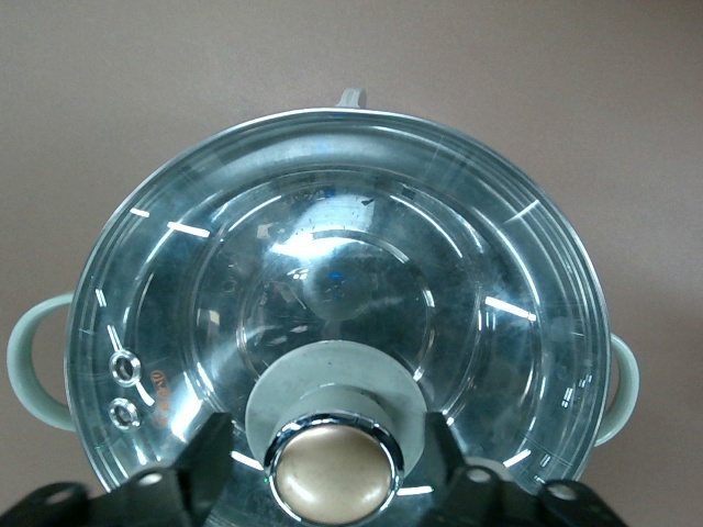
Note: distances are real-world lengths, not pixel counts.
point (66, 45)–point (213, 426) distance: 11.4 in
more remote of point (28, 480) and point (209, 51): point (28, 480)
distance from camera to point (95, 270): 7.2 in
closer to camera (point (114, 112) vs point (328, 441)): point (328, 441)
point (213, 426) depth: 5.6 in
distance from point (328, 441) to point (95, 270): 5.0 in
